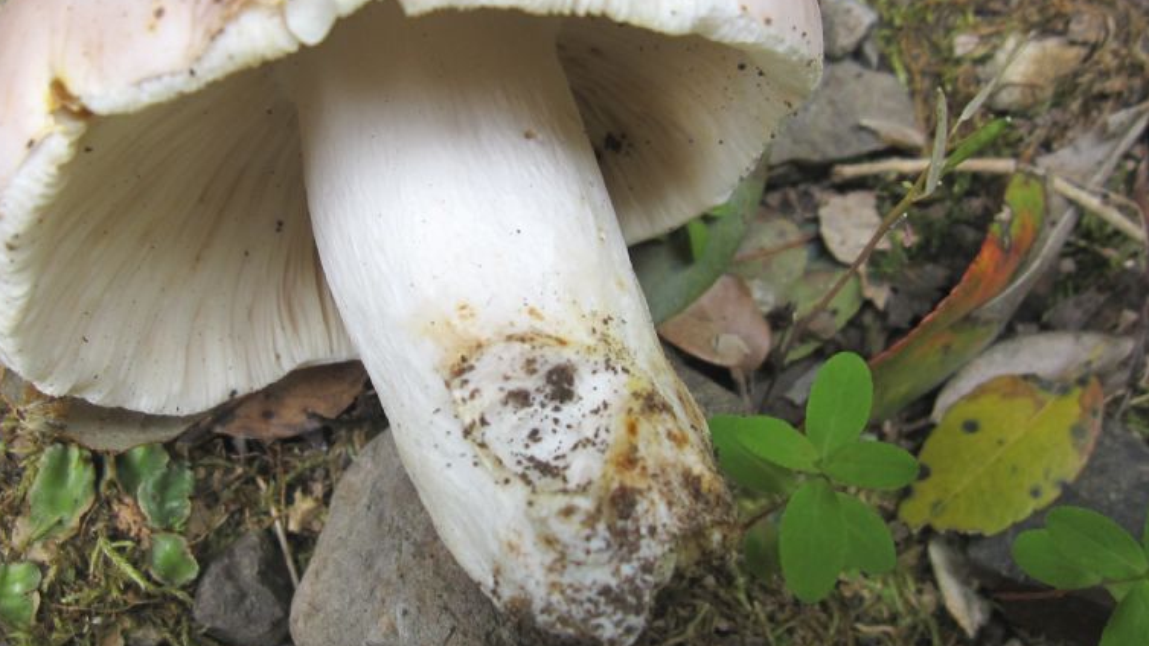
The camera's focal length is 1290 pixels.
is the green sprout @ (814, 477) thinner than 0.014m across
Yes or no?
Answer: No
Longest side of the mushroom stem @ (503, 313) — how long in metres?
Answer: 0.077m
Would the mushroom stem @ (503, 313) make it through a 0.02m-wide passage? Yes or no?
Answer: No
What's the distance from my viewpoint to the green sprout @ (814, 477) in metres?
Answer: 0.155m
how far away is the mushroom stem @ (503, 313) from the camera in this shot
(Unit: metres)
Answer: 0.143m
